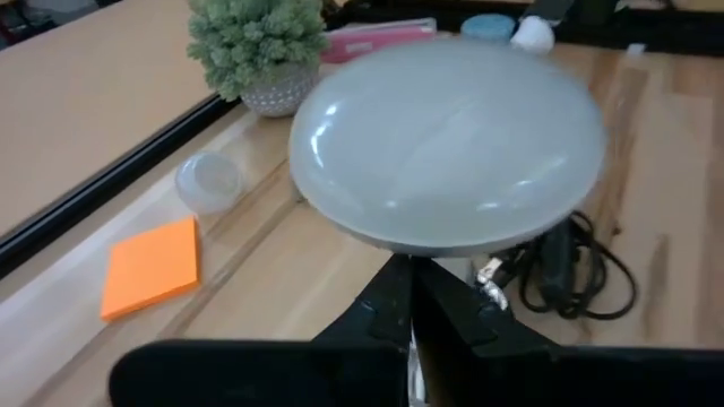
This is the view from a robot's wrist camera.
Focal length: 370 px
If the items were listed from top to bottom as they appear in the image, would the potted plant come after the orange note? no
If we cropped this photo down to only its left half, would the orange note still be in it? yes
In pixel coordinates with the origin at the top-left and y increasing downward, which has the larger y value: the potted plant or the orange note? the orange note
